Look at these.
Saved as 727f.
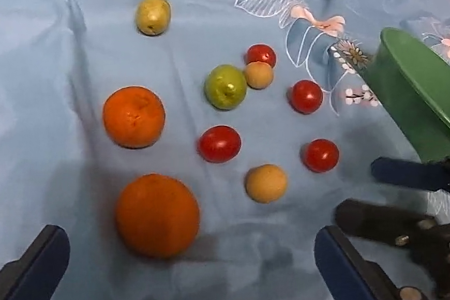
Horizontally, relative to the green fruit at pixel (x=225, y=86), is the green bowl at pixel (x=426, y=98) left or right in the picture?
right
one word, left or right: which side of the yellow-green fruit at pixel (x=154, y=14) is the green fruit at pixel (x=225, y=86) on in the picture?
right
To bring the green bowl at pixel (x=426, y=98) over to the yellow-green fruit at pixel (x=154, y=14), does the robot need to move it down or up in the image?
up
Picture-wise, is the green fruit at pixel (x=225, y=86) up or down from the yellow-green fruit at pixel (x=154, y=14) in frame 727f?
down
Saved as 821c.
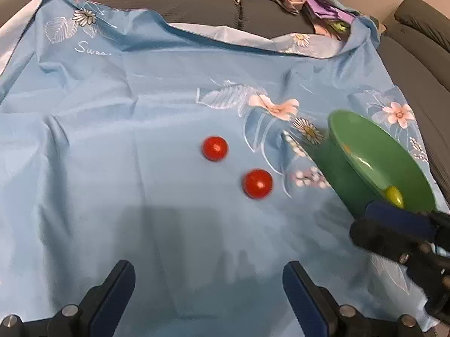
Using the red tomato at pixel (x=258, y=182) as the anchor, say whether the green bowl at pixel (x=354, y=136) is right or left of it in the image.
right
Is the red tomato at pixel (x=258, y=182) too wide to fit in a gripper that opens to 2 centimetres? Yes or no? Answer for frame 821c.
yes
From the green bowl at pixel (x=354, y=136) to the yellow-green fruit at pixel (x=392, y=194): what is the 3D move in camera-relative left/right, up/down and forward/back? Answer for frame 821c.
right by 4.6 centimetres; down by 9.3 centimetres; back by 3.5 centimetres
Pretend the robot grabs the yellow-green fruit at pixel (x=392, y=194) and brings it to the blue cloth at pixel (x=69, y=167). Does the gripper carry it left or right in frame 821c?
left
